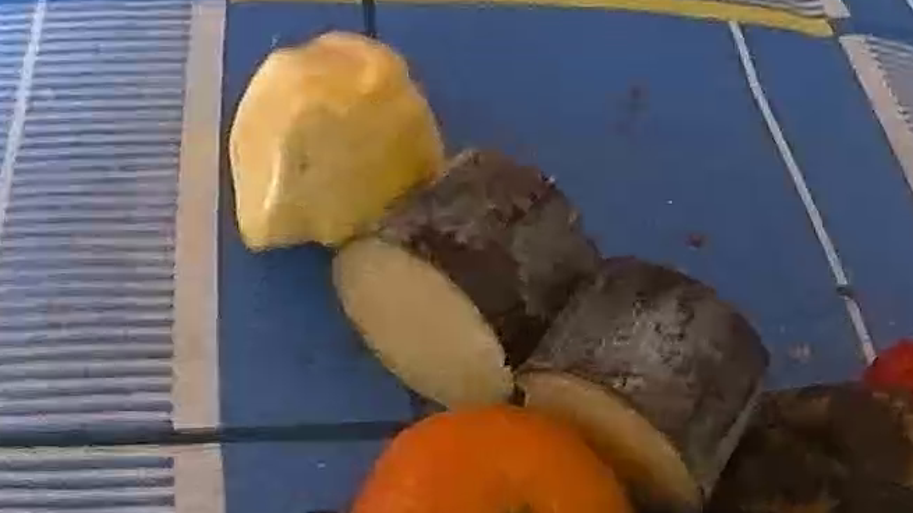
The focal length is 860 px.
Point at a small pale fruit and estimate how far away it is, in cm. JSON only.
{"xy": [335, 137], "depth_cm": 13.1}
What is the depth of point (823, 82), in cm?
21.0
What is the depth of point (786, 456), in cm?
12.3
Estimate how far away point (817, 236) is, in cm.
18.2
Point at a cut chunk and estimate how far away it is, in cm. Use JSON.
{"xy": [474, 262], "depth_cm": 12.0}
